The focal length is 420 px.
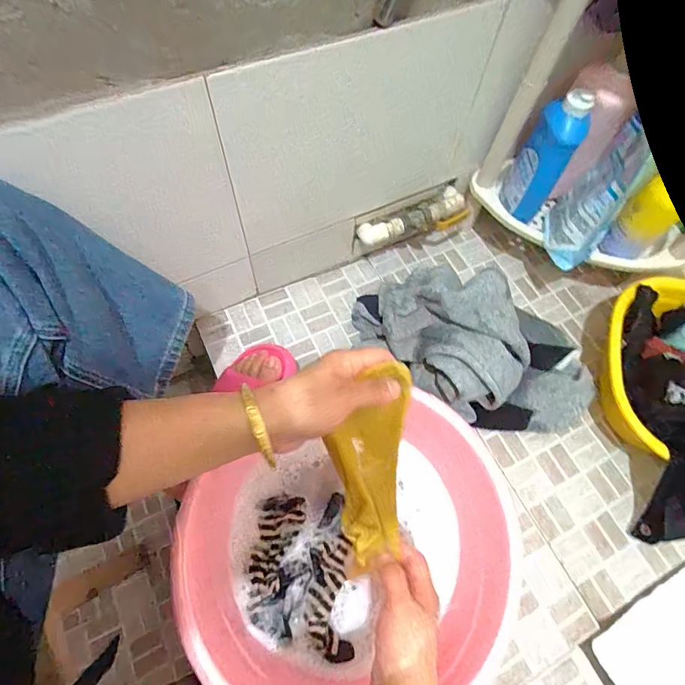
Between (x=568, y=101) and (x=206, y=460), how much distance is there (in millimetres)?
519

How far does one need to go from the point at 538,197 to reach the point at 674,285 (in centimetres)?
21.5

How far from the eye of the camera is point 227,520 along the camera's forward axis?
50.8 cm

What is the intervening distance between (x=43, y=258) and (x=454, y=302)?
385 millimetres

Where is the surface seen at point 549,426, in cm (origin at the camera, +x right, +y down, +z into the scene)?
(27.8, 11.3, 56.2)

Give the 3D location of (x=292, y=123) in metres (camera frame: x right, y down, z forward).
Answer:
(-0.051, -0.223, 0.426)

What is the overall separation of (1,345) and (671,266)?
752 millimetres

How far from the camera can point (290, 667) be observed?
17.50 inches

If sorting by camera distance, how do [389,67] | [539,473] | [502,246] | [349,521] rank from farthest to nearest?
1. [502,246]
2. [539,473]
3. [389,67]
4. [349,521]

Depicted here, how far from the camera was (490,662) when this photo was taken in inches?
18.84

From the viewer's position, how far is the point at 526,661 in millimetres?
480

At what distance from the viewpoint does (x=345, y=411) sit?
0.986 feet

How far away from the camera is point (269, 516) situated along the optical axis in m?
0.52

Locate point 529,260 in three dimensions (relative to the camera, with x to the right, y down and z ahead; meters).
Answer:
(0.308, -0.136, 0.690)

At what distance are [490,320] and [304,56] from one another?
1.047 ft

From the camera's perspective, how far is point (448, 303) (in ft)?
1.54

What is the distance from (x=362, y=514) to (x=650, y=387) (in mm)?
416

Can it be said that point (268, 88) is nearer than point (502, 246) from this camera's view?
Yes

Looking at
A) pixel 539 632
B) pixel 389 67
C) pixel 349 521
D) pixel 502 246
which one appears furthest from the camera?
pixel 502 246

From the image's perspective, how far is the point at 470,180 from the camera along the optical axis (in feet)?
2.10

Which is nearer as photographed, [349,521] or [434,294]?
[349,521]

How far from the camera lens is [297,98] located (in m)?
0.40

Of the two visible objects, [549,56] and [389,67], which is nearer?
[389,67]
